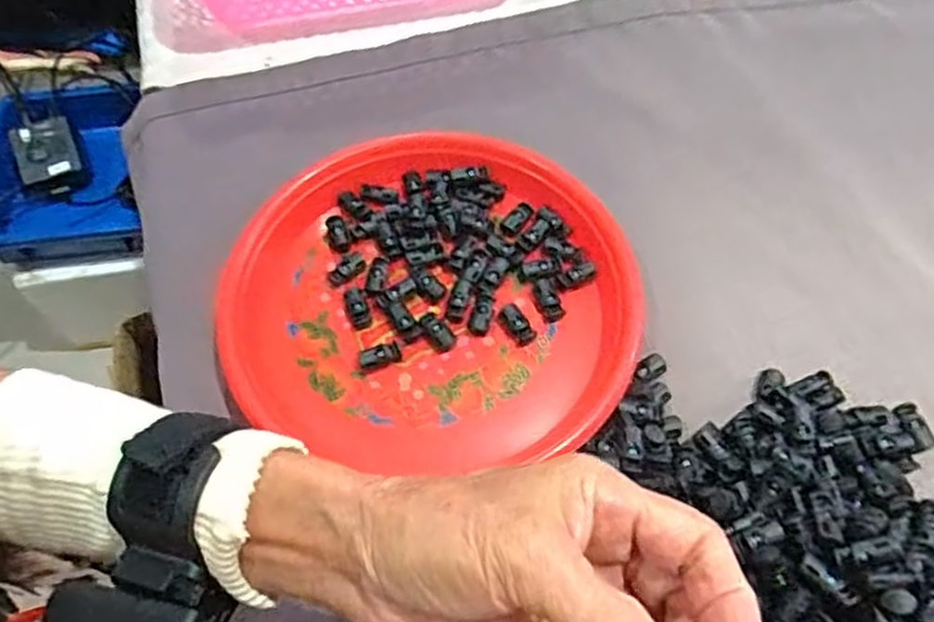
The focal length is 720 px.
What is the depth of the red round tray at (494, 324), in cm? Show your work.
Endpoints: (212, 303), (646, 303)
Physical size ≈ 28.0 cm
Apparent size = 646 − 212 = 434 px
Distance from the camera = focal length × physical size ÷ apparent size = 720 × 28.0 ÷ 434 = 46.5 cm
